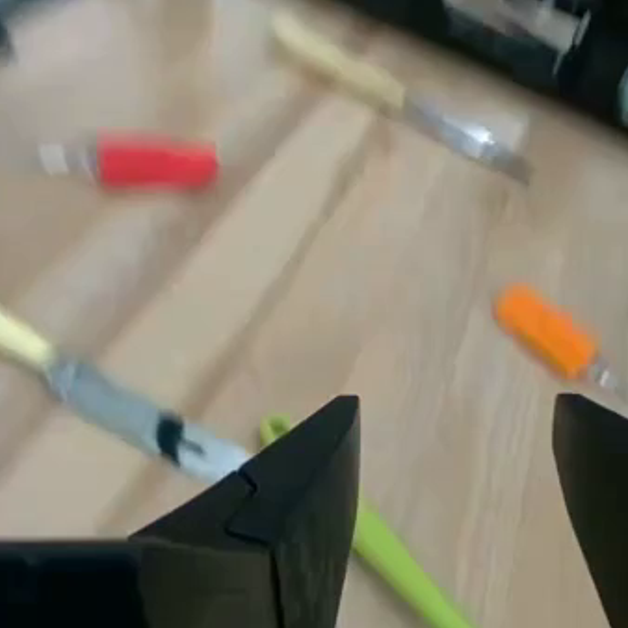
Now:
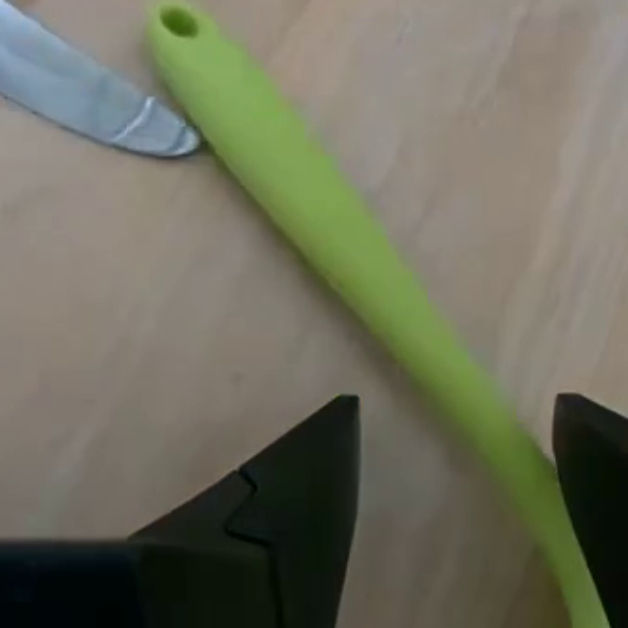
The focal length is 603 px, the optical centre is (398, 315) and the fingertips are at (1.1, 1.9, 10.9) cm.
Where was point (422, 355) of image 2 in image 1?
[420, 596]
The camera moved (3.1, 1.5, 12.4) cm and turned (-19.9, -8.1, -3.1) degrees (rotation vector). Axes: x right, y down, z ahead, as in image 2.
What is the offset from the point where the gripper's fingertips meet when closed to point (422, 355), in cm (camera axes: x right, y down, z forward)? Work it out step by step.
Match in image 1: (420, 596)
Lens distortion: small
Corrected for the turn = (420, 596) rotated by (19.9, 8.1, 3.1) degrees = (492, 373)
Parallax in x = 492 - 422 = 70 px
Pixels from centre = 492 - 398 = 94 px
Depth = (focal length × move right - pixels from centre × move ahead) / parallax = (603 × 3.1 - 94 × 12.4) / 70 = (1869.3 - 1165.6) / 70 = 703.7 / 70 = 10.1 cm
Right of the camera = (x - centre x) × depth / focal length = (422 - 398) × 10.1 / 603 = 0.4 cm
Down from the camera = (y - centre y) × depth / focal length = (355 - 315) × 10.1 / 603 = 0.7 cm
Offset = (right, down, depth) - fingertips = (0.4, 0.7, 10.1) - (1.1, 1.9, 10.9) = (-0.7, -1.2, -0.8) cm
Would closing now pinch that exact spot? maybe
